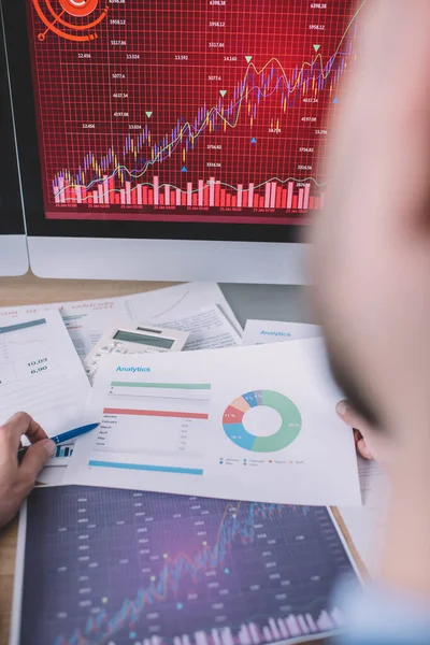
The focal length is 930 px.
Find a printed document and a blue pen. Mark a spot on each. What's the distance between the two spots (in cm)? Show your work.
Printed document: pixel (219, 427), depth ≈ 102.7 cm
Blue pen: pixel (62, 438), depth ≈ 101.1 cm
Gap across the image ≈ 17.1 cm
Depth gap = 102.7 - 101.1 = 1.6 cm
Total distance = √(gap across the image² + depth gap²) = √(17.1² + 1.6²) = 17.2 cm
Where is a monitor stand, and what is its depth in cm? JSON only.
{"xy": [268, 302], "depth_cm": 131.5}
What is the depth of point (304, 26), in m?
1.129
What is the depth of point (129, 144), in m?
1.190
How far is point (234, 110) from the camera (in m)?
1.171
